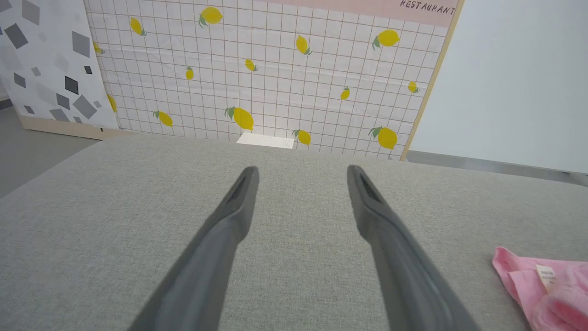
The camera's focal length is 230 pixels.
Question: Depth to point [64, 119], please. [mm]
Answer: 918 mm.

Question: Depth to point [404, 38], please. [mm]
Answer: 674 mm.

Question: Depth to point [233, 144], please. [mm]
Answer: 409 mm.

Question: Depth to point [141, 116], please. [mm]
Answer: 883 mm.

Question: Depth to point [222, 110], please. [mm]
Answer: 842 mm.

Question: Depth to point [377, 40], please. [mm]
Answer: 683 mm.

